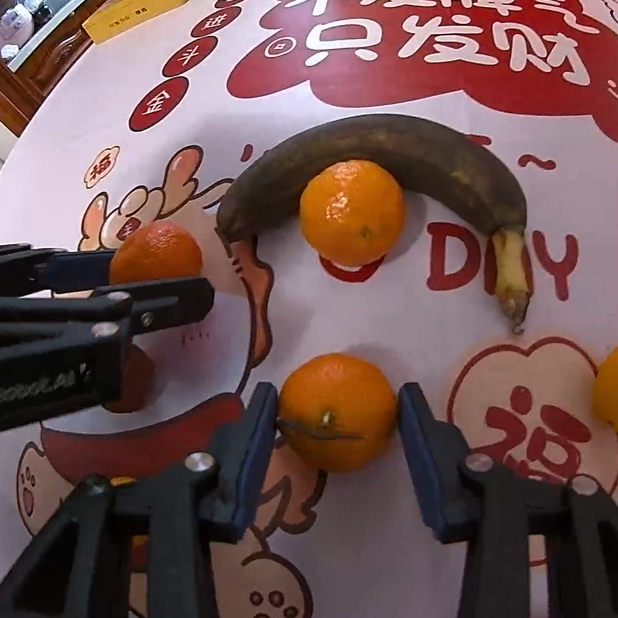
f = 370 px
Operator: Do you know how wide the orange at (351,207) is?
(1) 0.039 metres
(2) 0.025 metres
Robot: 1
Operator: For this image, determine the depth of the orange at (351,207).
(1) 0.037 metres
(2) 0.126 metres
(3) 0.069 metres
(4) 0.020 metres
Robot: 2
